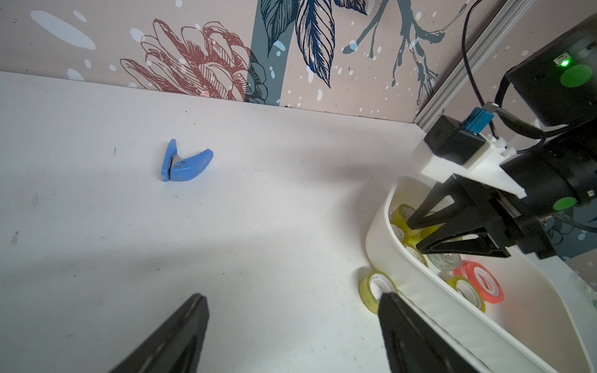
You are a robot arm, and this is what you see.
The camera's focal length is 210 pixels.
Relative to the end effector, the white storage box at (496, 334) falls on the right.
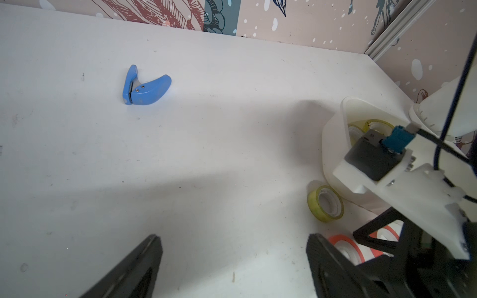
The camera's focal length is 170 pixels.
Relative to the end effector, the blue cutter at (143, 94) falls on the left.
